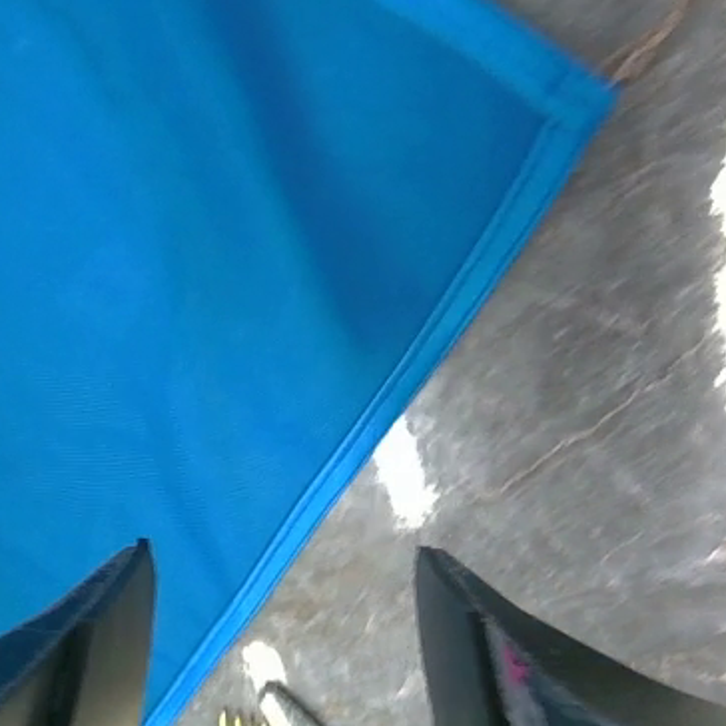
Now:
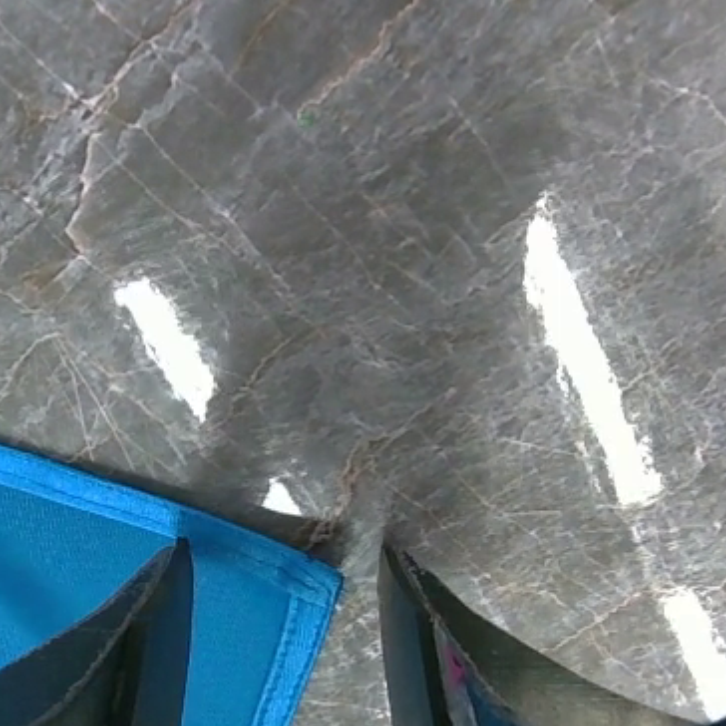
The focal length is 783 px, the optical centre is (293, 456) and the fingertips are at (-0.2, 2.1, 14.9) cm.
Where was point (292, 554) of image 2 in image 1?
[581, 71]
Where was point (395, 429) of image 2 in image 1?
out of view
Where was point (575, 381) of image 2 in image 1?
out of view
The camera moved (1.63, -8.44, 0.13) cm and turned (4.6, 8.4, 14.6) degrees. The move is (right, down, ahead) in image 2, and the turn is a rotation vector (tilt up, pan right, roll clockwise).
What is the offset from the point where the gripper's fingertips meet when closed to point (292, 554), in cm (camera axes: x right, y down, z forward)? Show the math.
In image 1: (581, 71)
Lens distortion: small
Corrected for the turn = (581, 71) rotated by (-4.6, -8.4, -14.6) degrees = (360, 115)
Parallax in y = 115 − 554 = -439 px
Pixels from centre = 115 − 456 = -341 px
Depth = (focal length × move down − pixels from centre × move ahead) ÷ parallax = (783 × (-8.44) − (-341) × 0.13) ÷ (-439) = (-6608.52 − (-44.33)) ÷ (-439) = -6564.19 ÷ (-439) = 15.0 cm
Right of the camera = (x − centre x) × depth ÷ focal length = (292 − 293) × 15.0 ÷ 783 = 0.0 cm
Down from the camera = (y − centre y) × depth ÷ focal length = (554 − 456) × 15.0 ÷ 783 = 1.9 cm
Offset = (right, down, depth) − fingertips = (0.0, 1.9, 15.0) − (-0.2, 2.1, 14.9) = (0.2, -0.2, 0.1) cm
Between the fingers? yes
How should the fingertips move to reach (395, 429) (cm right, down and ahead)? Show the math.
In image 1: out of view, so can't triangulate
Depth ≈ 13.8 cm
Right of the camera = (x − centre x) × depth ÷ focal length = (395 − 293) × 13.8 ÷ 783 = 1.8 cm
Down from the camera = (y − centre y) × depth ÷ focal length = (429 − 456) × 13.8 ÷ 783 = -0.5 cm
Offset = (right, down, depth) − fingertips = (1.8, -0.5, 13.8) − (-0.2, 2.1, 14.9) = (2.0, -2.6, -1.1) cm
Between the fingers? no
